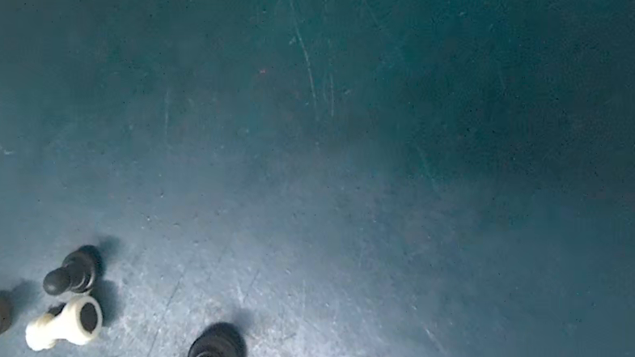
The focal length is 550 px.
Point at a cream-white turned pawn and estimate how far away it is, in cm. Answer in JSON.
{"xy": [74, 325], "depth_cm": 21.3}
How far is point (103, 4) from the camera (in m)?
0.231
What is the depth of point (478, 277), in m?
0.198
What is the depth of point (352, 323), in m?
0.207
